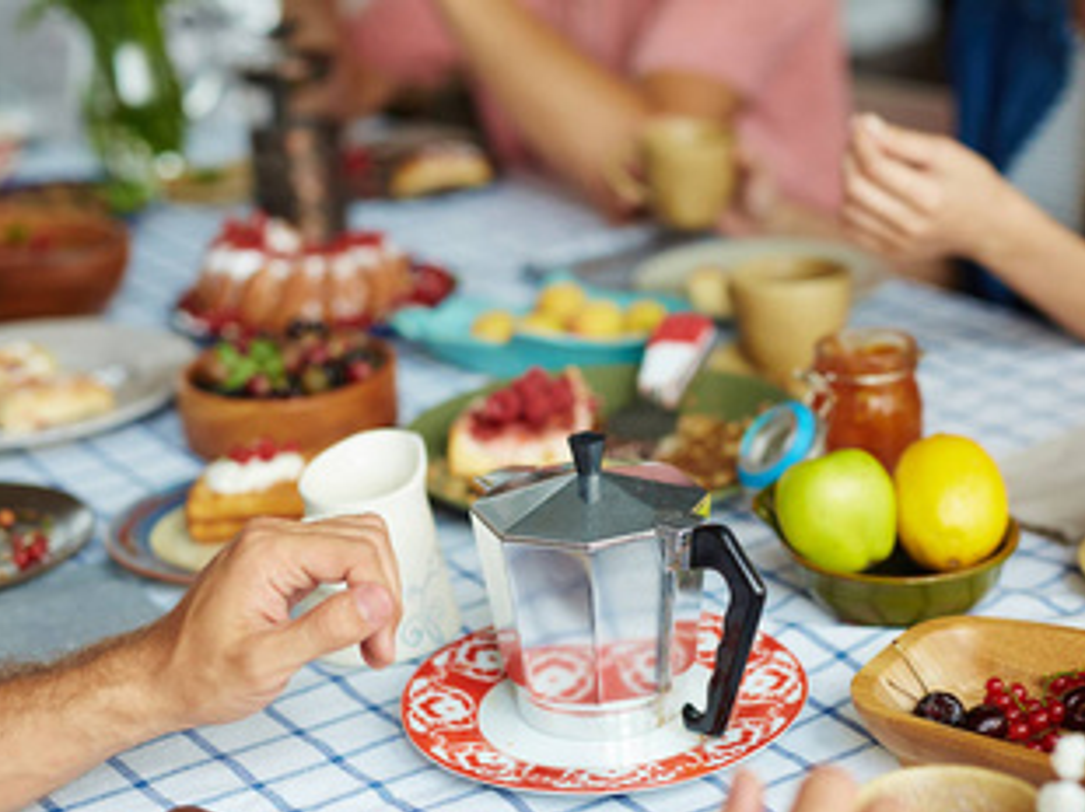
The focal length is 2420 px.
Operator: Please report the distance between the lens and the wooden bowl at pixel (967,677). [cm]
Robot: ~106.3 centimetres
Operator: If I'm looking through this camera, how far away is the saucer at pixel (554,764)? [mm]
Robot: ~1026 millimetres
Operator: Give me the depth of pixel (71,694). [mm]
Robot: ~1035 millimetres
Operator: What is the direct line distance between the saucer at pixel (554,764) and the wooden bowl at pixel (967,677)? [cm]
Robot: ~18.7 centimetres
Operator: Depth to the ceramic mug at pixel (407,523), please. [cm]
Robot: ~111.9 centimetres
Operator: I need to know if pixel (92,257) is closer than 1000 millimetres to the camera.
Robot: no
